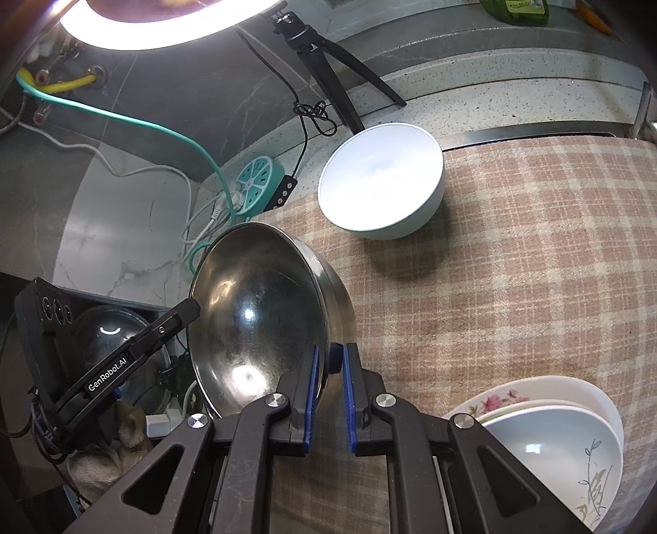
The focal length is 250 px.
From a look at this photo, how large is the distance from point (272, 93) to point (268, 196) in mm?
167

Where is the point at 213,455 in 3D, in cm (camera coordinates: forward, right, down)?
(5.9, -3.6, 5.2)

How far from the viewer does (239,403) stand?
0.17 m

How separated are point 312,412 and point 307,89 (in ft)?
1.27

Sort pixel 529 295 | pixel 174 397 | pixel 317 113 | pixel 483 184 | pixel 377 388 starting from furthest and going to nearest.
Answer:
pixel 174 397
pixel 317 113
pixel 483 184
pixel 529 295
pixel 377 388

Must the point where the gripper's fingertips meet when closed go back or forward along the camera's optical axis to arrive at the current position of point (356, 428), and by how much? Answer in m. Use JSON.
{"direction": "back", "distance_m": 0.059}

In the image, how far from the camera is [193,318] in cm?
18.0

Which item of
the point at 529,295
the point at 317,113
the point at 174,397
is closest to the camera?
the point at 529,295

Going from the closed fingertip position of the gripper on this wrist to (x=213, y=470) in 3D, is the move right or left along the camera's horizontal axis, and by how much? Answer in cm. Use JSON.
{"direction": "left", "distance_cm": 3.6}

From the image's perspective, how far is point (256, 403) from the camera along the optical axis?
0.07 metres

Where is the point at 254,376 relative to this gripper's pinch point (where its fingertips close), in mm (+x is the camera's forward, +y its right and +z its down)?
(49, -59, 33)

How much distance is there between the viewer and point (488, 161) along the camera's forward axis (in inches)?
7.14

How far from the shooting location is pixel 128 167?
1.152ft

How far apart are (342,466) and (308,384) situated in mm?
193

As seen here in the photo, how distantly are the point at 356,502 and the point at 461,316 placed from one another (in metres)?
0.22

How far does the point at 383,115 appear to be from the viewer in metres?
0.30

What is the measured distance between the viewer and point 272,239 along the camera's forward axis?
0.534ft

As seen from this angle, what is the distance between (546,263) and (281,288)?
0.20 m

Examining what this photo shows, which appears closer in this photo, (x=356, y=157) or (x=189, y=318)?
(x=189, y=318)

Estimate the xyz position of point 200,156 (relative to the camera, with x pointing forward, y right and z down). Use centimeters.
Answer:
(41.3, -26.0, -25.9)

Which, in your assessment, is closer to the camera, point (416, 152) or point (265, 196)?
point (416, 152)

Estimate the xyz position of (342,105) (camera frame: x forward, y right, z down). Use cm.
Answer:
(23.3, 1.4, -20.2)

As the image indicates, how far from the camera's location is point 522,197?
16.1cm

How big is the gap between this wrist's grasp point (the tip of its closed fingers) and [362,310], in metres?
0.11

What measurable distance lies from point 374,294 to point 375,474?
17.5 cm

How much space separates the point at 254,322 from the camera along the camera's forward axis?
18.4 centimetres
